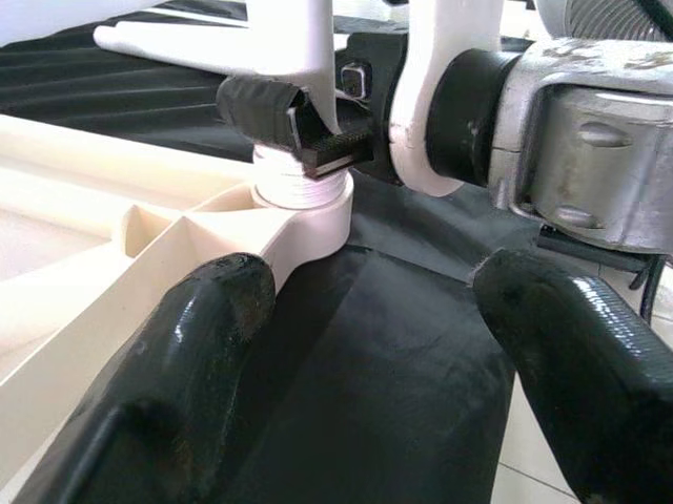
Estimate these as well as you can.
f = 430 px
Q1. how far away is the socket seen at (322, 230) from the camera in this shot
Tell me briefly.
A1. The camera is separated from the socket seen at (322, 230) by 10.0 inches.

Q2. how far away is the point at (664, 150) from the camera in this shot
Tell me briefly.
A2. The camera is separated from the point at (664, 150) by 3.7 inches.

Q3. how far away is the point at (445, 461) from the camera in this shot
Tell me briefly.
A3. The camera is separated from the point at (445, 461) by 7.3 inches.

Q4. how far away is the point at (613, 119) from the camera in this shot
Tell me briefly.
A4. The camera is separated from the point at (613, 119) by 3.9 inches.

